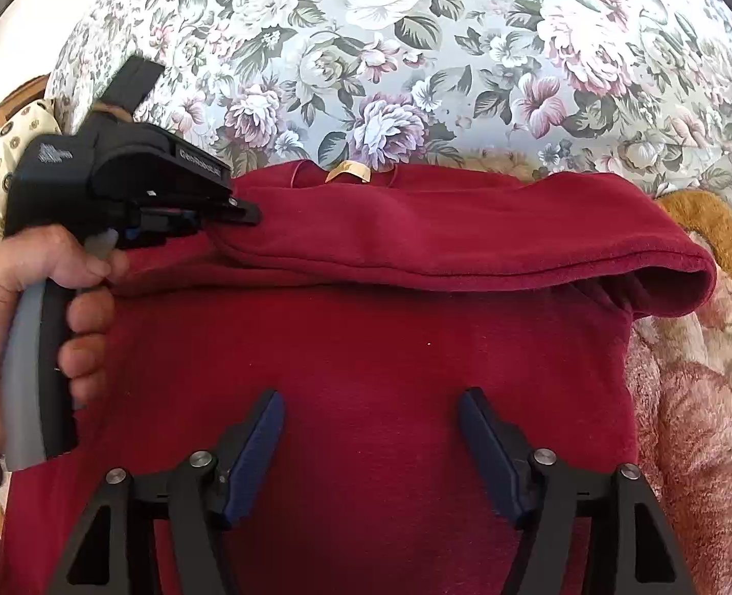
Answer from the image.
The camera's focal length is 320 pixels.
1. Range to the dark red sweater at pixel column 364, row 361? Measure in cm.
roughly 12.8 centimeters
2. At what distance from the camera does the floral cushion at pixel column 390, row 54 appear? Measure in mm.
roughly 246 millimeters
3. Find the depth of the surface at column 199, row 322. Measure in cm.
roughly 15.7 centimeters
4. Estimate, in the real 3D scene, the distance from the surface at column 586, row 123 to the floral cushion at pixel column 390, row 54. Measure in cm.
roughly 20.4 centimeters
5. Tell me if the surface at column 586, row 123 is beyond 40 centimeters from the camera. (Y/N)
N
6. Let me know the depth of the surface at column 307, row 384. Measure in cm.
roughly 12.3 centimeters
